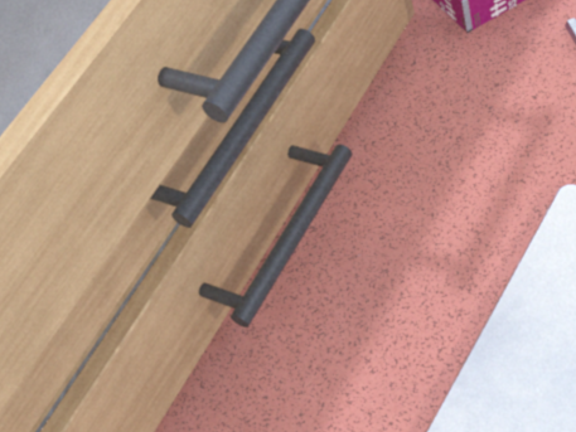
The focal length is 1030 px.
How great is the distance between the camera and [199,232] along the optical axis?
537mm

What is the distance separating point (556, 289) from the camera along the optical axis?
1.795 ft

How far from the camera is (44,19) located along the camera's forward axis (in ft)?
1.598

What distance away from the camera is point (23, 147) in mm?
337

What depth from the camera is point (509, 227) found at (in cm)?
59.2

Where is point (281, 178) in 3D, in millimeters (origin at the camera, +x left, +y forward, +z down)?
(4, 596, -22)

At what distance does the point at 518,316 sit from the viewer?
0.543 m

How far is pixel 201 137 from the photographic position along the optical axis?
1.691 ft

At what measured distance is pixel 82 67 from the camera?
1.155 feet

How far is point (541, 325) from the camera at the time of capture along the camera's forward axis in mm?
537
